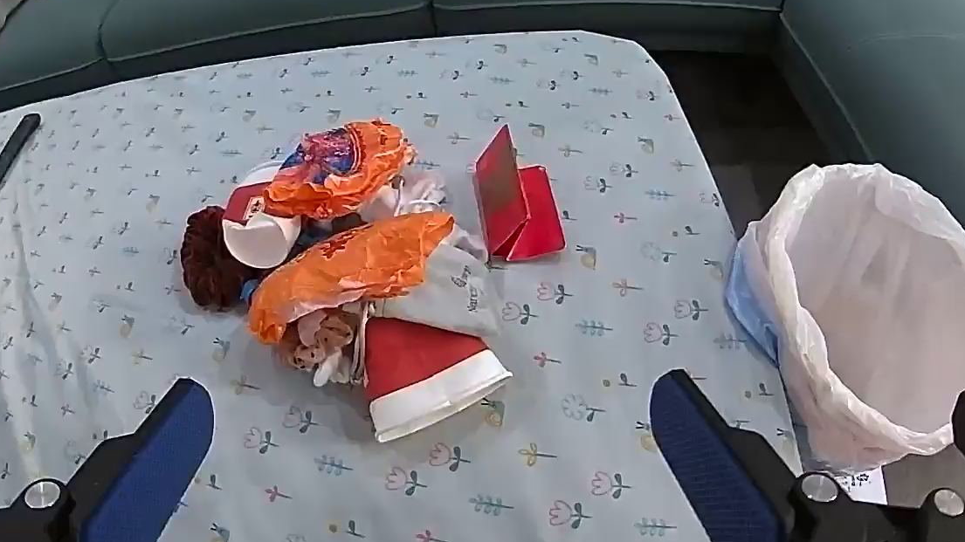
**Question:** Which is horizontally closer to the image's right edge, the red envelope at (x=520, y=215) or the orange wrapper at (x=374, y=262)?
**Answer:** the red envelope

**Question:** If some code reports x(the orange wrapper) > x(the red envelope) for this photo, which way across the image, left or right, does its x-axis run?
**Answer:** left

